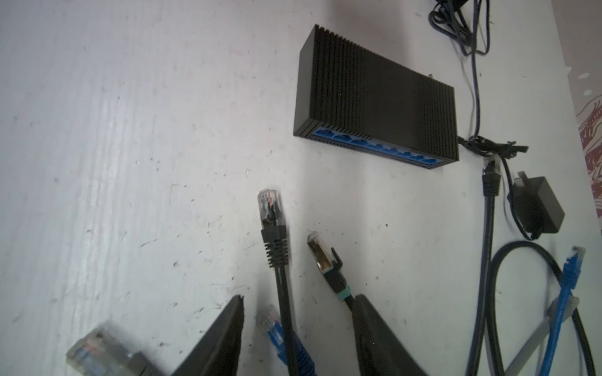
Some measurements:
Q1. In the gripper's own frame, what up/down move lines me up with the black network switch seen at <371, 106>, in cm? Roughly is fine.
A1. Up by 7 cm

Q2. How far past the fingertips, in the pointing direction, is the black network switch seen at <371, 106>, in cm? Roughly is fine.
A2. 10 cm

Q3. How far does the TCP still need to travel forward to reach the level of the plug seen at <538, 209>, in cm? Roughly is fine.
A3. 13 cm

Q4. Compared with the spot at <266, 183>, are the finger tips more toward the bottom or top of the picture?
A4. Bottom

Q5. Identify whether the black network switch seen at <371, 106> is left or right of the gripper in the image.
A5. Right

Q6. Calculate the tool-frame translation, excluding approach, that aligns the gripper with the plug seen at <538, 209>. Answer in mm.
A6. Right by 258 mm, then down by 36 mm

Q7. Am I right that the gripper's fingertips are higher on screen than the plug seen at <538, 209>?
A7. No

